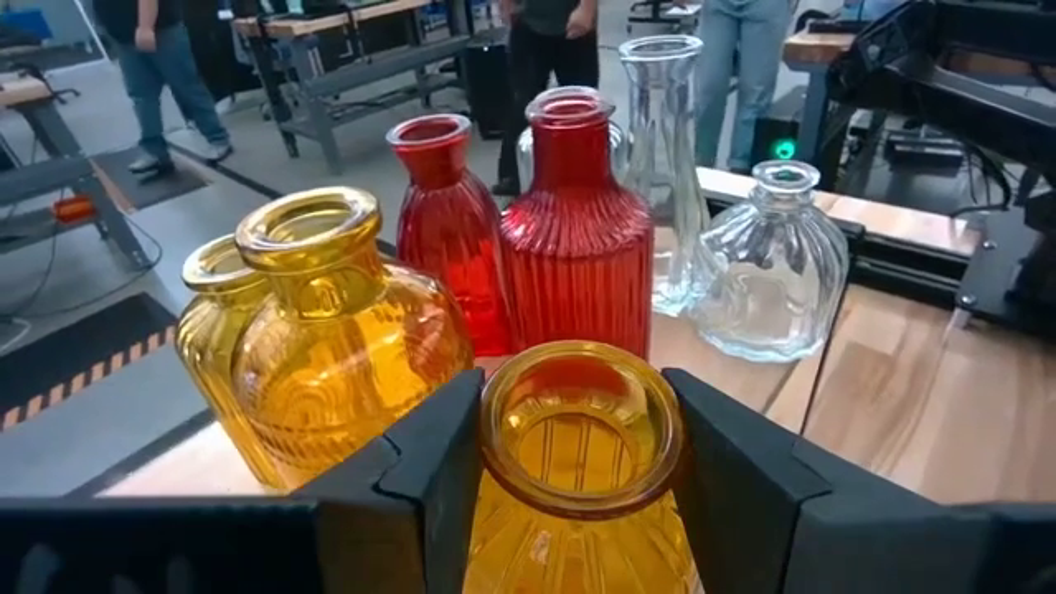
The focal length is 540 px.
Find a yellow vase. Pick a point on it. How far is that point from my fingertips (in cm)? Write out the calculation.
Where the fingertips would meet: at (580, 395), depth: about 11.0 cm
Yellow vase: at (578, 522), depth: about 9.0 cm
Ahead = object depth - fingertip depth = 9.0 - 11.0 = -2.0 cm
Right of the fingertips: about -0.2 cm
Down from the fingertips: about 1.8 cm
Total distance = sqrt(ahead^2 + right^2 + down^2) = sqrt((-2.0)^2 + (-0.2)^2 + 1.8^2) = 2.7 cm
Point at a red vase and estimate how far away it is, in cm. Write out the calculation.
Position in the image: (578, 223)
Opposite edges: (502, 219), (651, 223)
Apparent size = sqrt((651 - 502)^2 + (223 - 219)^2) = 149 px
Physical size: about 5.4 cm
Depth = focal length * physical size / apparent size = 540 * 5.4 / 149 = 19.6 cm
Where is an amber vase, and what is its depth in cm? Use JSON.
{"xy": [353, 345], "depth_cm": 14.7}
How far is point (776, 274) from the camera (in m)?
0.226
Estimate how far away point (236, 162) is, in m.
3.589
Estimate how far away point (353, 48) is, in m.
3.245
